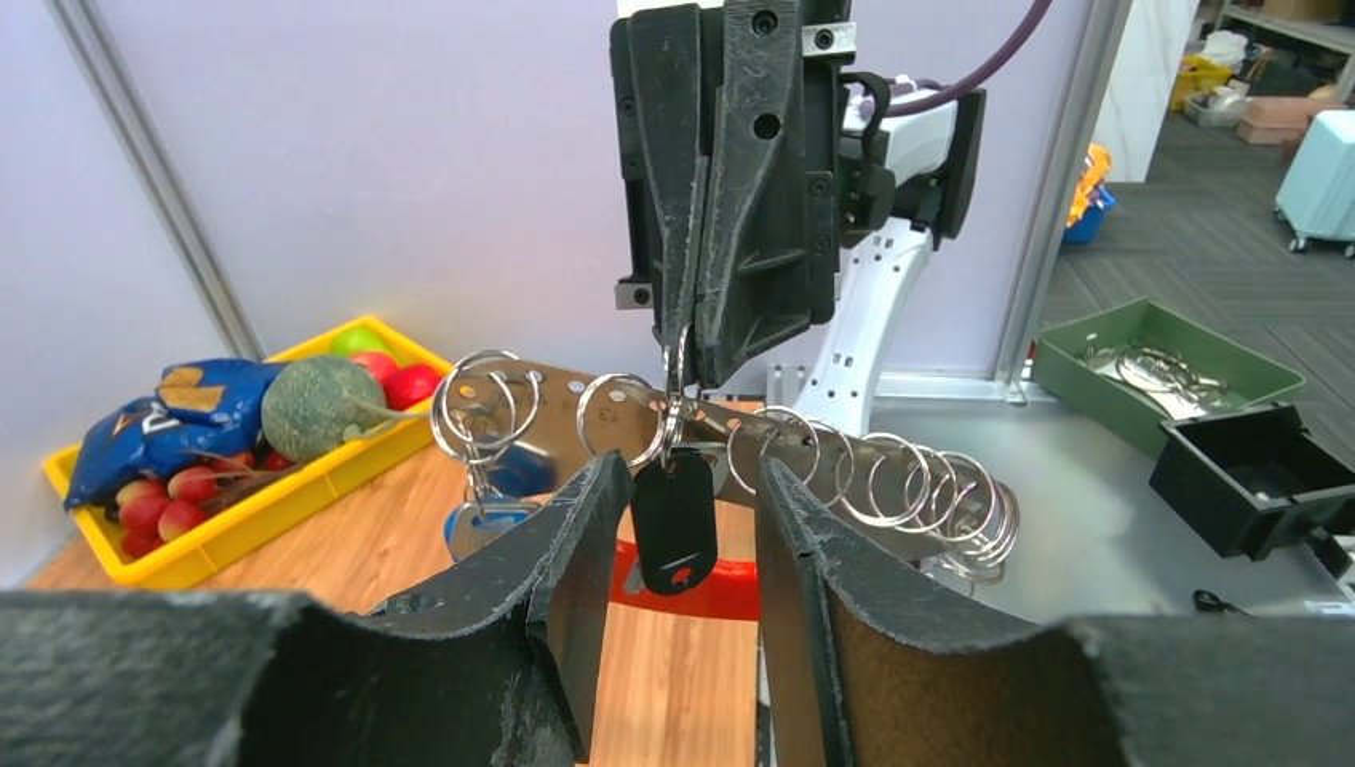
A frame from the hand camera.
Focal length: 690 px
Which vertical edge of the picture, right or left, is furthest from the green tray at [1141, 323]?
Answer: Left
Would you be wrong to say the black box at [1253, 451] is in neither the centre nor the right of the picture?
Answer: Yes
